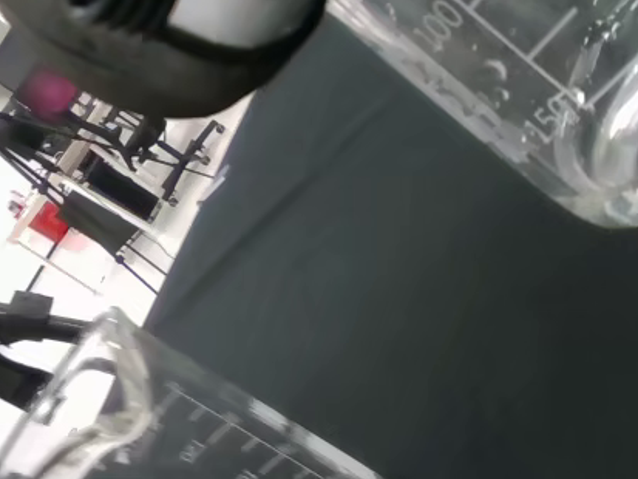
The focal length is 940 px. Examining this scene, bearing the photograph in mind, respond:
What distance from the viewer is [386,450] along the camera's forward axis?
28.5 cm

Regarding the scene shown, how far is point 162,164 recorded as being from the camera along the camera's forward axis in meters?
5.16

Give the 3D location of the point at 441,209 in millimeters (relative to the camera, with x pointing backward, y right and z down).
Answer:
(-360, 47, -12)

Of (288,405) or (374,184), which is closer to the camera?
(288,405)

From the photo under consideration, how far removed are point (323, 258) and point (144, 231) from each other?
4435 millimetres

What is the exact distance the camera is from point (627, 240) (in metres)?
0.24

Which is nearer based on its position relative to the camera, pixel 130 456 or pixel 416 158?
pixel 130 456

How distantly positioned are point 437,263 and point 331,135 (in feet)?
0.81

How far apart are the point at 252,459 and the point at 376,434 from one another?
88 mm

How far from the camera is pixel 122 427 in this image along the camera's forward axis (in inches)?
7.74

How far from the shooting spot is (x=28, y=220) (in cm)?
509.1

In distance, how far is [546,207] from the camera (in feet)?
0.95

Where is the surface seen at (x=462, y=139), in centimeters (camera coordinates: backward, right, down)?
(-38.2, 5.8, -4.1)

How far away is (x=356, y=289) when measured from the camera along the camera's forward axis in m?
0.39

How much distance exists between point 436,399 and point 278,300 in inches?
7.57

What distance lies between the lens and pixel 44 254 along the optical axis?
516.1 cm

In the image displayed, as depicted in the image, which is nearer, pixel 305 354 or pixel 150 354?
pixel 150 354

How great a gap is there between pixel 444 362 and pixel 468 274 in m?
0.04

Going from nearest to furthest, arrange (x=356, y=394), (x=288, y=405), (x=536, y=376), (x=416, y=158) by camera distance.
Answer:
(x=536, y=376) < (x=356, y=394) < (x=288, y=405) < (x=416, y=158)

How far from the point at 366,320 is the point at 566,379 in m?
0.13

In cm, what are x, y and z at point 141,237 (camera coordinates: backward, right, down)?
(-480.4, -89.8, -1.1)

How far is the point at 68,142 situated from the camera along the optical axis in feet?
16.23

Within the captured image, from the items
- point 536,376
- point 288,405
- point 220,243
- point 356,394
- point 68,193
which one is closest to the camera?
point 536,376
